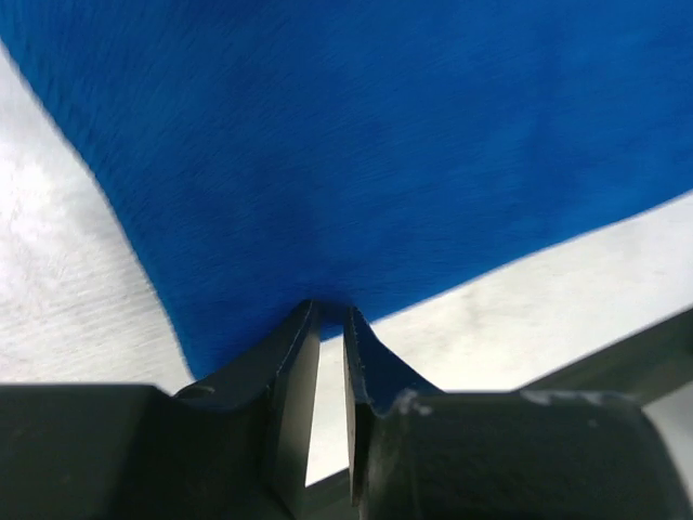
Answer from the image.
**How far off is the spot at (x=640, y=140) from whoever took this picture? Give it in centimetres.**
18.5

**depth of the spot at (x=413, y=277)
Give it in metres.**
0.176

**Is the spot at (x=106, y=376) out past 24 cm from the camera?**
no

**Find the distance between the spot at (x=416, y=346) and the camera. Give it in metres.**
0.225

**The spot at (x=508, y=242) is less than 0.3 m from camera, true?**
yes

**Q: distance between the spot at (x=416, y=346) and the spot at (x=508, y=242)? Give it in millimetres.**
74

